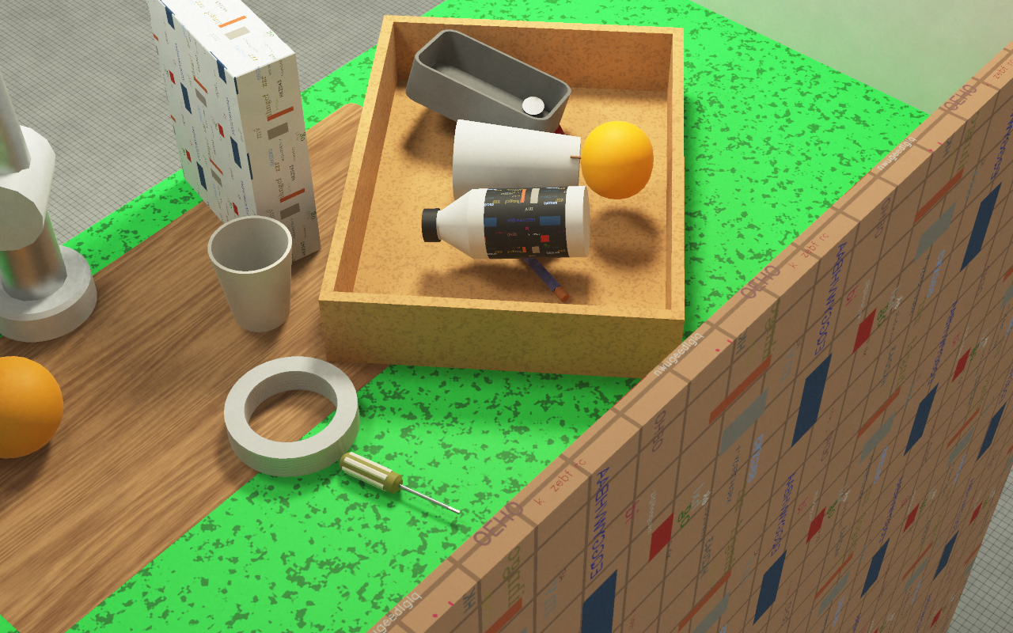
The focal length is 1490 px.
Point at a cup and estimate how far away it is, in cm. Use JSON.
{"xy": [256, 289], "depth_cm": 125.5}
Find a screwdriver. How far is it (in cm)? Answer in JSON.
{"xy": [380, 476], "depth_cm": 117.5}
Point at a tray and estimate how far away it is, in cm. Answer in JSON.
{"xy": [486, 78], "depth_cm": 149.3}
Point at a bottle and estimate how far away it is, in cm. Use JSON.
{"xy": [514, 223], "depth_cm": 128.3}
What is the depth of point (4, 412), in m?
1.158
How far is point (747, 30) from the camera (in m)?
1.606
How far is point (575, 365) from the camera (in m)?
1.260
